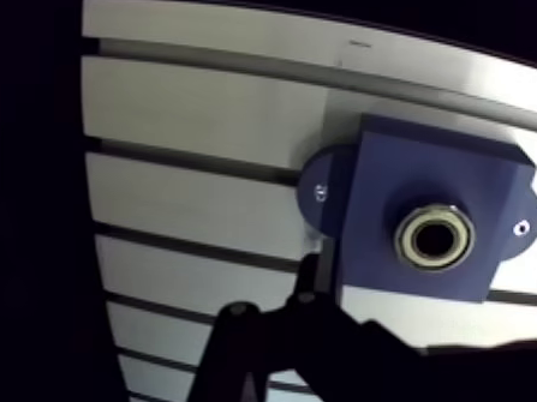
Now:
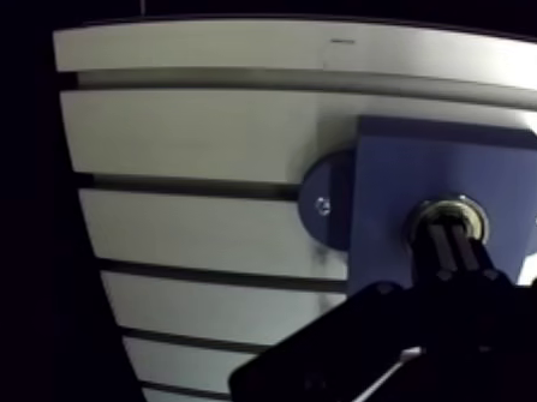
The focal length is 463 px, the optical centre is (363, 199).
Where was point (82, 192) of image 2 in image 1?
[88, 155]
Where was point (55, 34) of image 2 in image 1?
[86, 0]
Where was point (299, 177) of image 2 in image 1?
[301, 164]
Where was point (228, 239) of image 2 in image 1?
[225, 215]
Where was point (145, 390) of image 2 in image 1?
[121, 356]
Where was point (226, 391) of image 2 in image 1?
[195, 364]
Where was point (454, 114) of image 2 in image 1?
[451, 123]
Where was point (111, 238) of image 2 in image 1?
[111, 203]
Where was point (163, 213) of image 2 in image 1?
[166, 184]
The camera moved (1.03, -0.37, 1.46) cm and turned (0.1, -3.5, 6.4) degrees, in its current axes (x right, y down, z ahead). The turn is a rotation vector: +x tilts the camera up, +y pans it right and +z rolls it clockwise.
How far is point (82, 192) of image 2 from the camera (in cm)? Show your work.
In image 1: (88, 155)
Lens distortion: too large to triangulate
Depth ≈ 19.8 cm
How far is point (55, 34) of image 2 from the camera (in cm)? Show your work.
In image 1: (86, 0)
Lens distortion: too large to triangulate
Depth ≈ 16.1 cm
